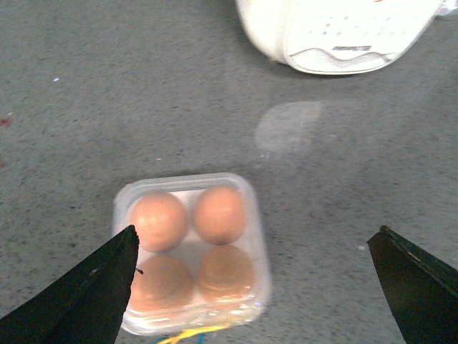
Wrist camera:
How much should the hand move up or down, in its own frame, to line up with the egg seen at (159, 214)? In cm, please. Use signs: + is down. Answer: 4.9
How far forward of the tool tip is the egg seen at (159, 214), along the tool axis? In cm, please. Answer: 7.7
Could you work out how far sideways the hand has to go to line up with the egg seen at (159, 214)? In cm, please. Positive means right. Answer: -5.5
